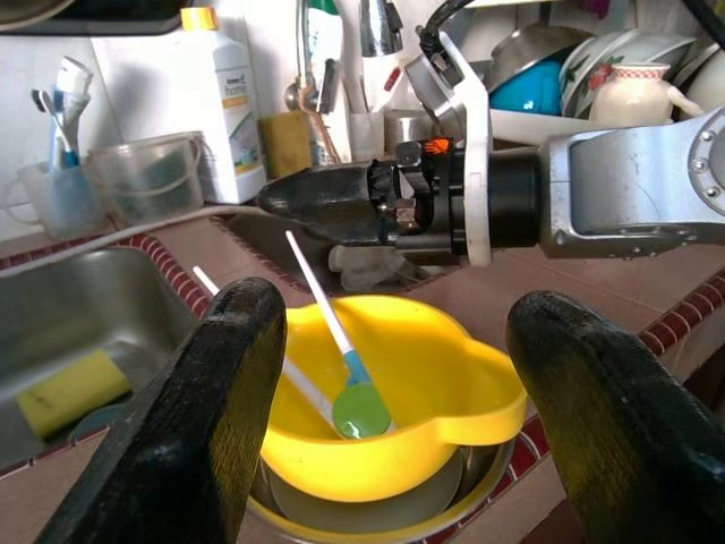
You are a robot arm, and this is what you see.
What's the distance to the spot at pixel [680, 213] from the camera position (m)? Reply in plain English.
The camera's distance to the spot at pixel [680, 213] comes out to 0.182 meters.
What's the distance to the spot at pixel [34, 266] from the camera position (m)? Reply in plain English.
The camera's distance to the spot at pixel [34, 266] comes out to 0.489 meters.
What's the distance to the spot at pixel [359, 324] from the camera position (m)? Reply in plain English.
The camera's distance to the spot at pixel [359, 324] comes out to 0.261 meters.
